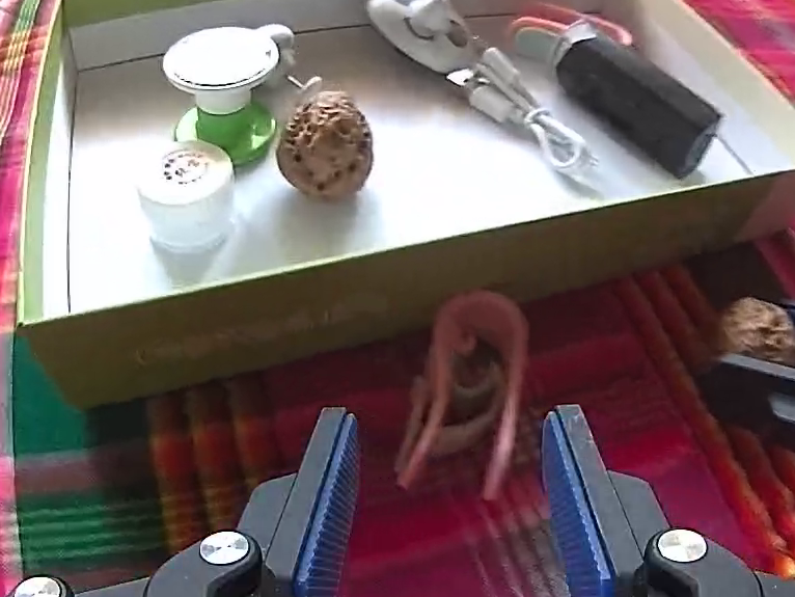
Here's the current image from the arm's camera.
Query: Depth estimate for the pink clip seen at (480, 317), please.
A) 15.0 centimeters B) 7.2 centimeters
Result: A
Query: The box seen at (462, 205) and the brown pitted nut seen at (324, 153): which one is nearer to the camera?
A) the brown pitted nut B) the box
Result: A
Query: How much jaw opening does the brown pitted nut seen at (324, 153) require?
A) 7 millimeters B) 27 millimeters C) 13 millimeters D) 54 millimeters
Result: B
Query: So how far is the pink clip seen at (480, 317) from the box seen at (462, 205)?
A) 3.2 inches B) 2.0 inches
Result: B
